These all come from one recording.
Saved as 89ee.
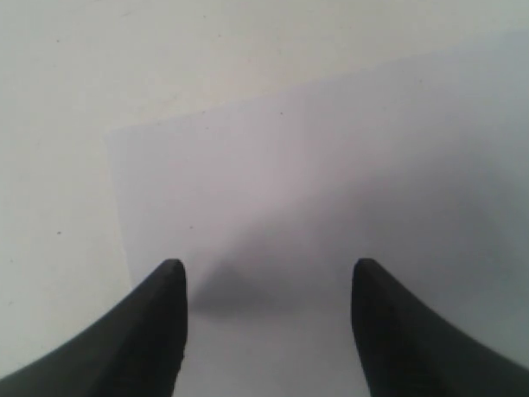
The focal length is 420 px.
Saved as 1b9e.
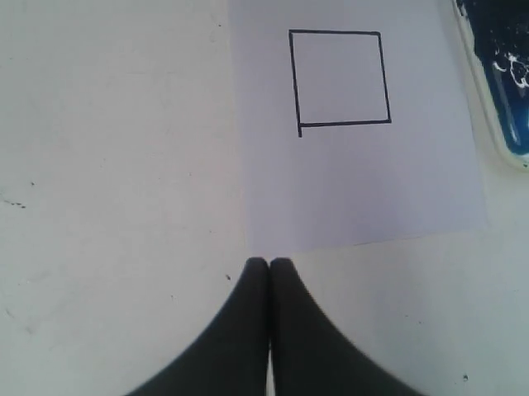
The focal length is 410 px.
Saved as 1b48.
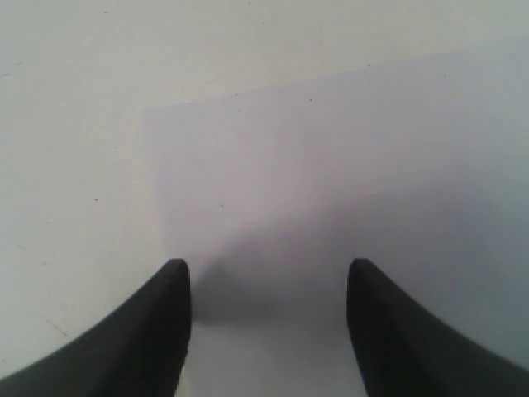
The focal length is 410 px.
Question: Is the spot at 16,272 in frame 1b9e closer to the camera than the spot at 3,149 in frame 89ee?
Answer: Nope

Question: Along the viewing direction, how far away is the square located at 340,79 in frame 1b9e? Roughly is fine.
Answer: About 0.33 m

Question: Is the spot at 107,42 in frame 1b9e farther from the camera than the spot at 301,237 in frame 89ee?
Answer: Yep

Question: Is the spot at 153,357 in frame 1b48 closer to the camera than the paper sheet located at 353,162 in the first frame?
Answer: Yep

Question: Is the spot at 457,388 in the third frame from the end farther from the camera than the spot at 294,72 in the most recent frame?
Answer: Nope

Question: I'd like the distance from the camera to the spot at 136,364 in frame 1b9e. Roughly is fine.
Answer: About 0.26 m

